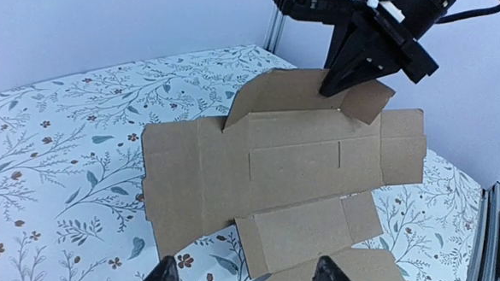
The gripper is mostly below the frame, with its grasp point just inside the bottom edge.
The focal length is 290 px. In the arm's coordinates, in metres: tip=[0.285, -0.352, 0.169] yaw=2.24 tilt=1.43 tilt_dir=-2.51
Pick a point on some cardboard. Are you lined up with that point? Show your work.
Cardboard: at (287, 149)
Where the gripper would land if it went straight down: below the picture
Gap right in the picture ≈ 0.058 m
Gap up in the picture ≈ 0.175 m
Picture right, in the arm's axes = (cos(yaw), sin(yaw)) = (cos(2.24), sin(2.24)) = (-0.620, 0.784)
Picture up, in the arm's axes = (-sin(yaw), cos(yaw)) = (-0.784, -0.620)
Move = gap right × picture right + gap up × picture up = 0.058 × (-0.620, 0.784) + 0.175 × (-0.784, -0.620) = (-0.173, -0.063) m
Target = tip + move = (0.285, -0.352) + (-0.173, -0.063) = (0.112, -0.415) m
Distance to move = √((-0.173)² + (-0.063)²) = 0.184 m
Lined up (within 0.02 m)? 0.184 ≥ 0.02, so no
